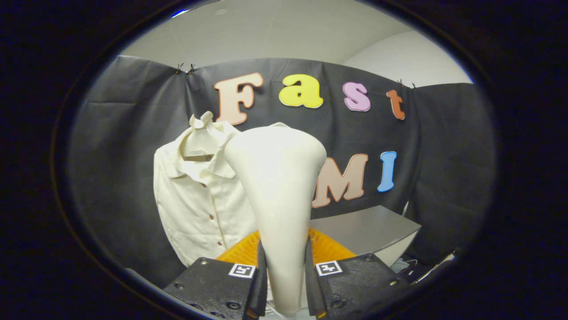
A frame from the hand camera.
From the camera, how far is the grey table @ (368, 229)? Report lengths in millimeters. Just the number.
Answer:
451
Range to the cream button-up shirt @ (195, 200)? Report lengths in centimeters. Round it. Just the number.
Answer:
30
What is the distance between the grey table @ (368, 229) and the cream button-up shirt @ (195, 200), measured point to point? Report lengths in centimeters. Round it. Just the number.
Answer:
62
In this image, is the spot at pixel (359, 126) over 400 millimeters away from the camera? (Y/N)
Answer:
Y
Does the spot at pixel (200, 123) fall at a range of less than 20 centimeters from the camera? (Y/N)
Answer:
N
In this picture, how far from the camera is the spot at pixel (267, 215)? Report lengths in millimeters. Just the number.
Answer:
95
